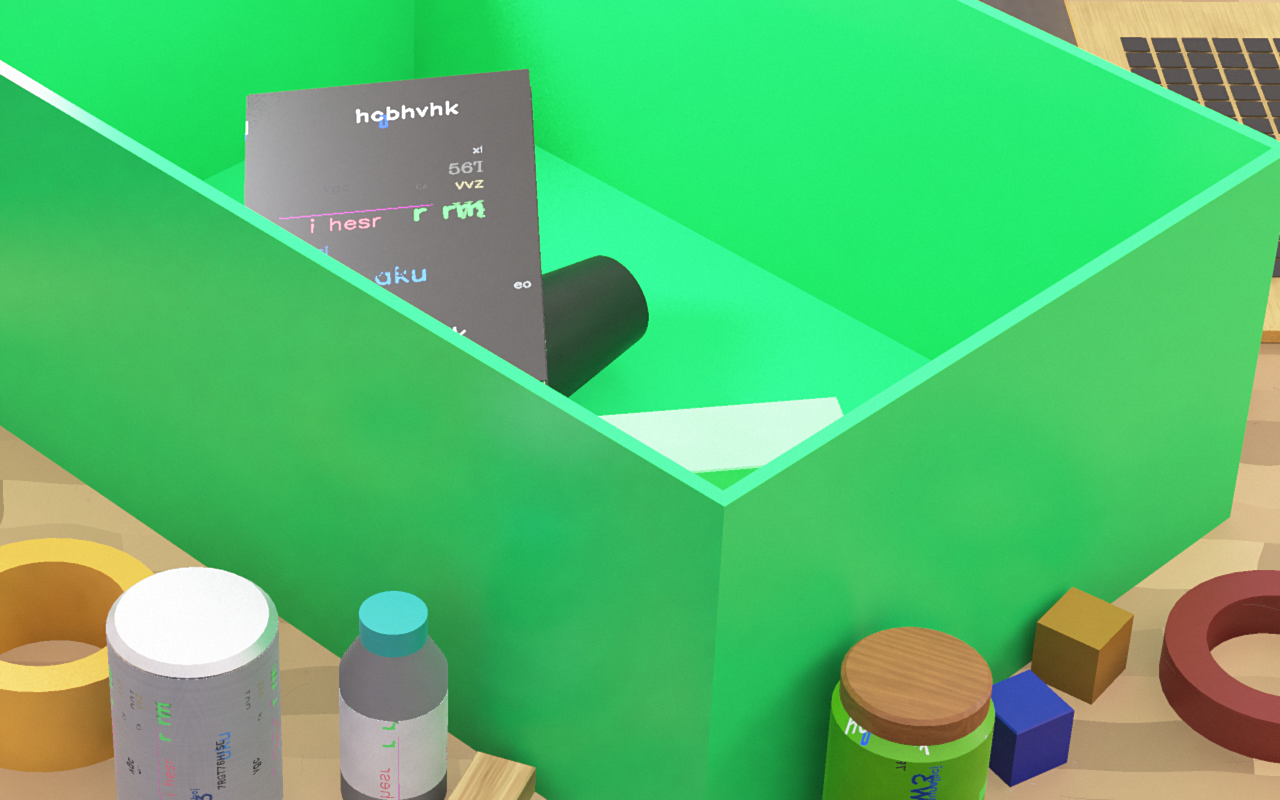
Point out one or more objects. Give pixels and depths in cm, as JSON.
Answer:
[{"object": "bottle", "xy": [393, 705], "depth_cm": 152.7}, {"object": "jar", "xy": [910, 719], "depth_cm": 148.1}]

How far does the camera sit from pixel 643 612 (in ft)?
4.84

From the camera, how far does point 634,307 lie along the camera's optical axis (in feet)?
5.97

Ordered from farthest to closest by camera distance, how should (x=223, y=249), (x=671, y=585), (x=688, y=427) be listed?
(x=688, y=427)
(x=223, y=249)
(x=671, y=585)

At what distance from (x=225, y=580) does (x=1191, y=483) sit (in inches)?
19.50

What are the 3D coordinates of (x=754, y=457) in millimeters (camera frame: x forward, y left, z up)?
(1670, -55, -27)

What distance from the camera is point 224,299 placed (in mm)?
1602

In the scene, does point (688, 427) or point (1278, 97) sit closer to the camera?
point (688, 427)

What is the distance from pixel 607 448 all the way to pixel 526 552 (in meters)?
0.09

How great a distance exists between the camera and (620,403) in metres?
1.83

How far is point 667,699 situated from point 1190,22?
835 mm

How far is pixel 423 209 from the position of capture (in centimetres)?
180.1

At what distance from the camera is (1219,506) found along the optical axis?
1762 mm

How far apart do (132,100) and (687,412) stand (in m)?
0.41

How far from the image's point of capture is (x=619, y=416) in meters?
1.69

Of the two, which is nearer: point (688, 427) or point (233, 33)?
point (688, 427)

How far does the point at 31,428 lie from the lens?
1778mm

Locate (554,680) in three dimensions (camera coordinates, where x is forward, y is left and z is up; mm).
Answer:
(1542, 38, -124)
